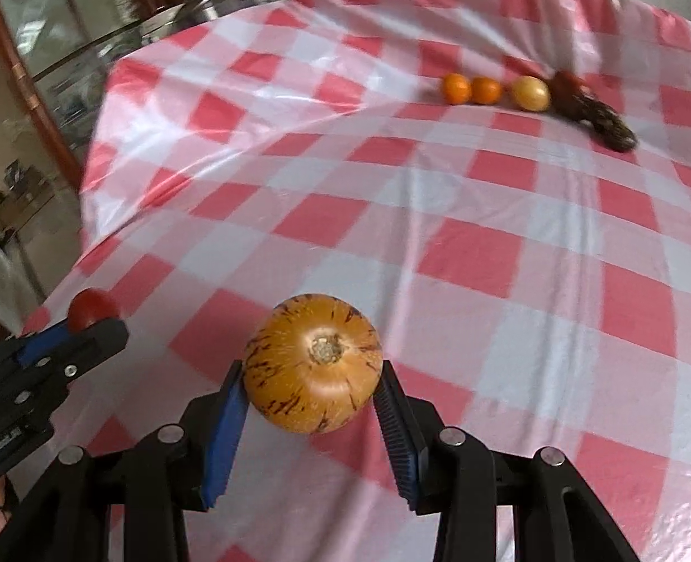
The actual distance between the point at (23, 223) and the point at (378, 8) is close to 481.2 cm.
The distance separating the point at (168, 408) and the point at (364, 508) is roughly 11.8 cm.
The point at (164, 310) appears at a camera distance of 21.8 cm.
Seen from the camera, the point at (364, 508) lies at a depth of 11.7 cm.
The camera sees the point at (231, 121) at a depth of 35.8 cm.
The camera depth at the point at (378, 8) is 36.6 cm.
Of the point at (64, 149) and the point at (23, 223), the one nearer the lens is the point at (64, 149).
